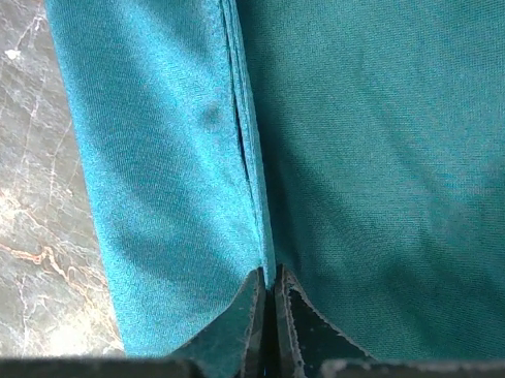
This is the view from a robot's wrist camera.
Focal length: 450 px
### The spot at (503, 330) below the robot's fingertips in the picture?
Yes

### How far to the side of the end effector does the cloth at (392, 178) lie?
Right 0.04 m

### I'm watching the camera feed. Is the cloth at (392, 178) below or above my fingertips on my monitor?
Above

